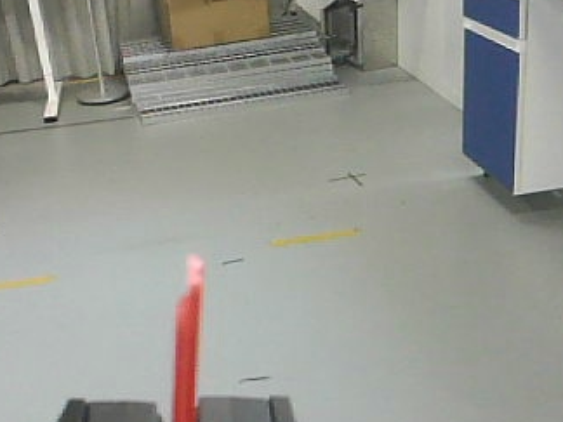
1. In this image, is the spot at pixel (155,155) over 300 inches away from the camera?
no
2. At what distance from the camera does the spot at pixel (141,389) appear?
1899 millimetres
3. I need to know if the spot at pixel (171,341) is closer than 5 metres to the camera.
yes
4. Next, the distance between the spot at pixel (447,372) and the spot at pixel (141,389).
675 millimetres
